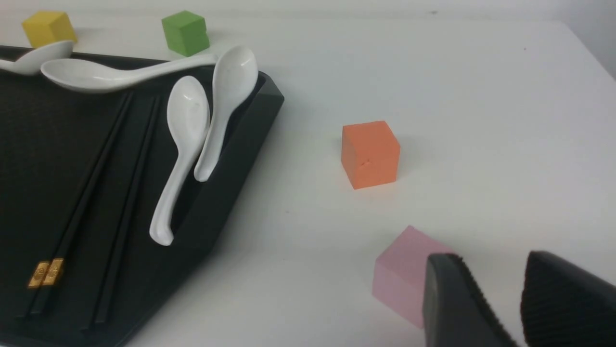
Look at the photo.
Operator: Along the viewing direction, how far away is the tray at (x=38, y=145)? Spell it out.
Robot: Four hundred two millimetres
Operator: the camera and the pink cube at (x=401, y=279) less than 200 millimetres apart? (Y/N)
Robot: N
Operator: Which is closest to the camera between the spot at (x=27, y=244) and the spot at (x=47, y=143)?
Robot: The spot at (x=27, y=244)
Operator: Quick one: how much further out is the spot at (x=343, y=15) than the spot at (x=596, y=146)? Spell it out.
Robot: Two hundred thirty-two millimetres
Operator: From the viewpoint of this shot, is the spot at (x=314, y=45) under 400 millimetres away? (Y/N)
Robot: N
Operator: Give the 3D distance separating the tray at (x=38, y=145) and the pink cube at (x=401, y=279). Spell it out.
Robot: Three hundred fifty-two millimetres
